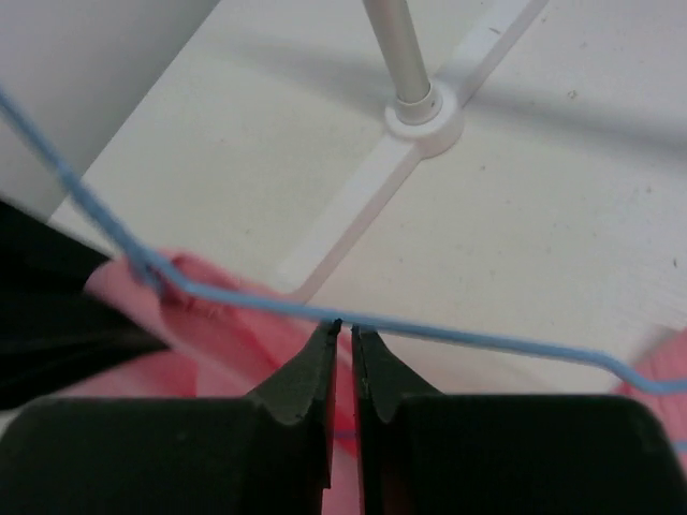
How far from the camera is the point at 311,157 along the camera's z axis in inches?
14.79

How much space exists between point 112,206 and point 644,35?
0.511 metres

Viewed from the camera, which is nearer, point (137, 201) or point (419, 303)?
point (419, 303)

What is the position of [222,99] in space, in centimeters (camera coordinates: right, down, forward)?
(-13.8, -17.6, 45.9)

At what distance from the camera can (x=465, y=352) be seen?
0.264 meters

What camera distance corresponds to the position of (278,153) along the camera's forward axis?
1.290 feet

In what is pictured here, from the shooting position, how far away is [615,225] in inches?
10.17

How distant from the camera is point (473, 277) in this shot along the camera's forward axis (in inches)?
11.02

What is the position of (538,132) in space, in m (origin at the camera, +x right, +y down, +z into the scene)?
(0.136, -0.092, 0.302)

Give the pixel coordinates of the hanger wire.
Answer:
(483, 338)

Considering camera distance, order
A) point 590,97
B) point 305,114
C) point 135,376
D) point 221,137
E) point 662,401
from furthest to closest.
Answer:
point 221,137 → point 305,114 → point 590,97 → point 662,401 → point 135,376

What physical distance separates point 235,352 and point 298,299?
0.164 m

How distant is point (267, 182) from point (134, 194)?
17.4 centimetres

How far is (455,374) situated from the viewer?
26.1 cm

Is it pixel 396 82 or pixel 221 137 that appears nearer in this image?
pixel 396 82

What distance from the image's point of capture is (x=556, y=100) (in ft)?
1.004

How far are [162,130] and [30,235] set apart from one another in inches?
16.15

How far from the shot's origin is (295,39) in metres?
0.451
